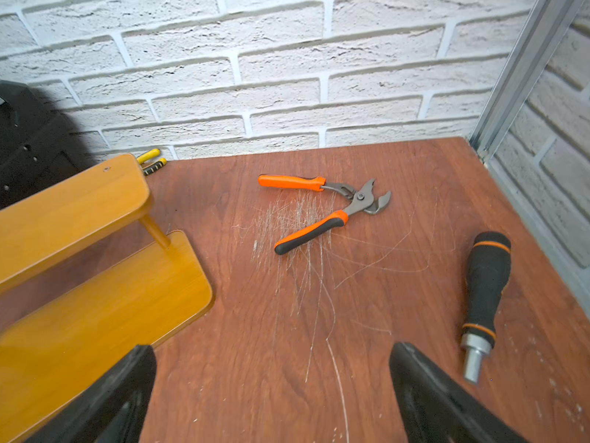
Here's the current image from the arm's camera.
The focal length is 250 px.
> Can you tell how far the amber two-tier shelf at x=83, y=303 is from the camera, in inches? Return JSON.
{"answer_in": 11.9}
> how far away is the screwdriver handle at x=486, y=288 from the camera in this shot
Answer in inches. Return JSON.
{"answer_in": 10.5}
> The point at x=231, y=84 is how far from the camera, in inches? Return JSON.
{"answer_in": 16.0}
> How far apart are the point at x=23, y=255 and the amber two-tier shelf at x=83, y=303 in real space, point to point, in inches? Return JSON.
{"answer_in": 6.0}
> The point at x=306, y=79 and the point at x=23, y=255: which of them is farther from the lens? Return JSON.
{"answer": "point at x=306, y=79"}
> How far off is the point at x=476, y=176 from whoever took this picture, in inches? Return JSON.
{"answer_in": 16.0}
